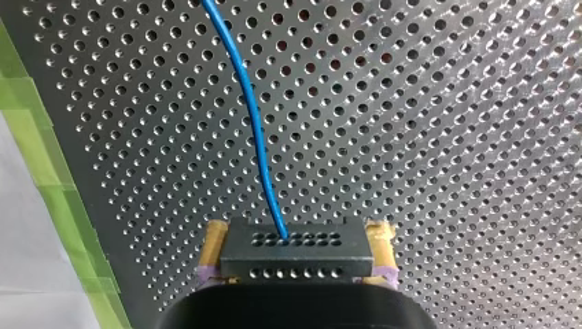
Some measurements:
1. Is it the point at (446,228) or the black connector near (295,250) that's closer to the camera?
black connector near (295,250)
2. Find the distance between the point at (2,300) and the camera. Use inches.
20.2
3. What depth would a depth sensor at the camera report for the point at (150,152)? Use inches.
15.0
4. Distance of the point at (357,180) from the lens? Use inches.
15.3
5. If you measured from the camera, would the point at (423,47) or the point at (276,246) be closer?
point at (276,246)
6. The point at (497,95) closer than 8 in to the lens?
No
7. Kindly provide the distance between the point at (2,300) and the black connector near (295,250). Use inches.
22.1
